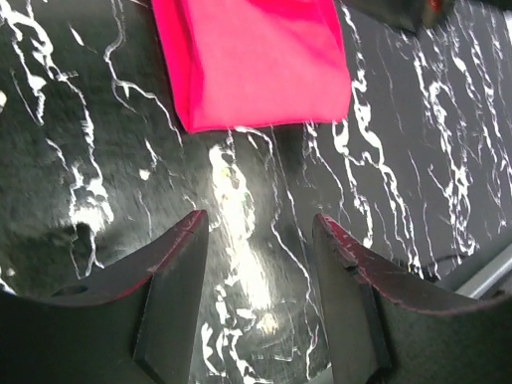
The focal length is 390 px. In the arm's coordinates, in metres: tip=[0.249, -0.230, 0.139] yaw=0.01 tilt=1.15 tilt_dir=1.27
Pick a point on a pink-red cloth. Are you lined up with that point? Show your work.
Pink-red cloth: pixel (250, 32)
Where the gripper would land, going straight down: (149, 233)
Offset right in the image ≈ 0.048 m
Offset up in the image ≈ 0.141 m
Image right, in the arm's axes = (cos(yaw), sin(yaw)) = (cos(0.01), sin(0.01)) = (1.000, 0.010)
Image up, in the arm's axes = (-sin(yaw), cos(yaw)) = (-0.010, 1.000)
Move = offset right × image right + offset up × image up = 0.048 × (1.000, 0.010) + 0.141 × (-0.010, 1.000) = (0.047, 0.141) m
New position = tip + move = (0.249, -0.230) + (0.047, 0.141) = (0.296, -0.089) m
Distance to move = √(0.047² + 0.141²) = 0.149 m
Lined up (within 0.02 m)? 0.149 ≥ 0.02, so no
